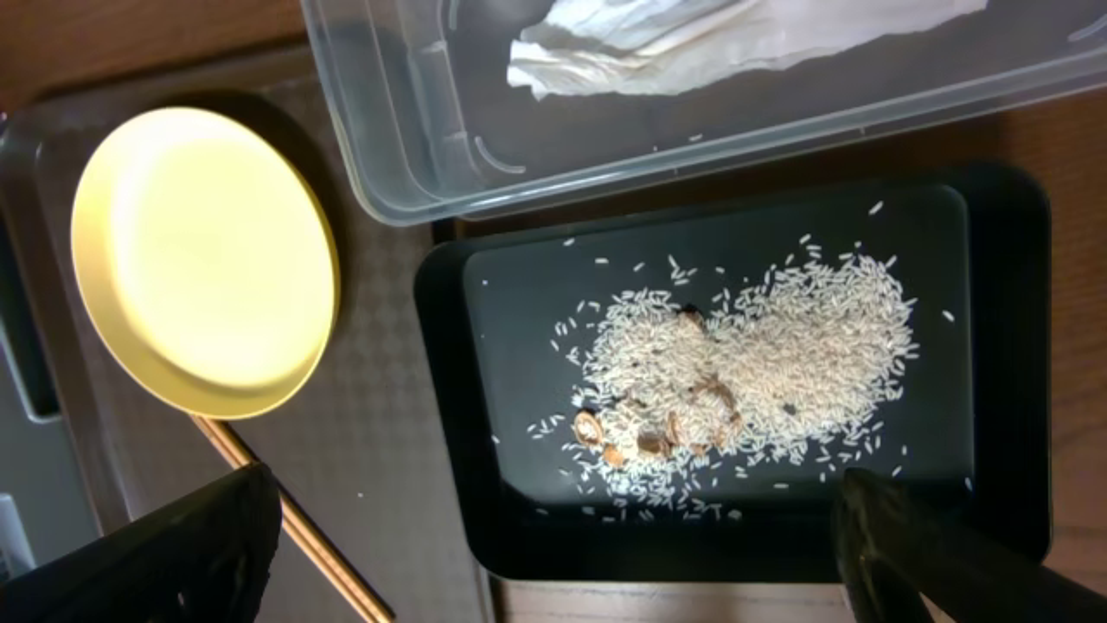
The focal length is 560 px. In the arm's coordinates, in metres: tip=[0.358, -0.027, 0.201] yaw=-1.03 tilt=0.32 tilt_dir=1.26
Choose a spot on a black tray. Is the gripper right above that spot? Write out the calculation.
Black tray: pixel (486, 504)
Spot straight below the gripper: (635, 302)
Offset right in the image ~ -0.081 m
Offset up in the image ~ -0.123 m
Image right, in the arm's axes = (cos(yaw), sin(yaw)) = (cos(-1.03), sin(-1.03)) = (0.515, -0.857)
Image up, in the arm's axes = (-sin(yaw), cos(yaw)) = (0.857, 0.515)
Move = offset right * image right + offset up * image up = -0.081 * (0.515, -0.857) + (-0.123) * (0.857, 0.515) = (-0.147, 0.006) m
New position = tip + move = (0.358, -0.027) + (-0.147, 0.006) = (0.211, -0.021) m
Distance to move = sqrt((-0.147)**2 + 0.006**2) = 0.147 m
Lined up (within 0.02 m)? 0.147 >= 0.02, so no
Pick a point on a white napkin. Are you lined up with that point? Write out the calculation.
White napkin: pixel (692, 44)
Spot straight below the gripper: (635, 302)
Offset right in the image ~ 0.022 m
Offset up in the image ~ 0.121 m
Image right, in the arm's axes = (cos(yaw), sin(yaw)) = (cos(-1.03), sin(-1.03)) = (0.515, -0.857)
Image up, in the arm's axes = (-sin(yaw), cos(yaw)) = (0.857, 0.515)
Move = offset right * image right + offset up * image up = 0.022 * (0.515, -0.857) + 0.121 * (0.857, 0.515) = (0.115, 0.043) m
New position = tip + move = (0.358, -0.027) + (0.115, 0.043) = (0.473, 0.016) m
Distance to move = sqrt(0.115**2 + 0.043**2) = 0.123 m
Lined up (within 0.02 m)? 0.123 >= 0.02, so no
